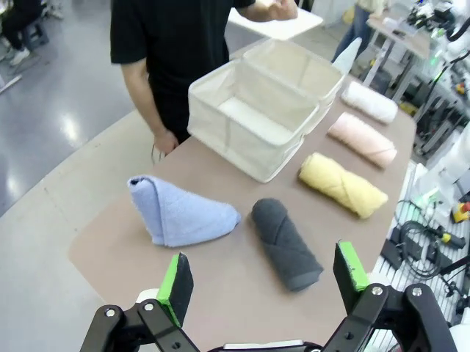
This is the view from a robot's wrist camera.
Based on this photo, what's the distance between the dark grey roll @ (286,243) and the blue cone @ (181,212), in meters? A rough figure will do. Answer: Approximately 0.22 meters
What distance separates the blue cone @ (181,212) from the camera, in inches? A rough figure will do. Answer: Approximately 18 inches
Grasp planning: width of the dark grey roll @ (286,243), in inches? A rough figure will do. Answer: Approximately 3 inches
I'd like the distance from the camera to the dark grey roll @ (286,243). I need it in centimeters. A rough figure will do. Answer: Approximately 52 centimeters
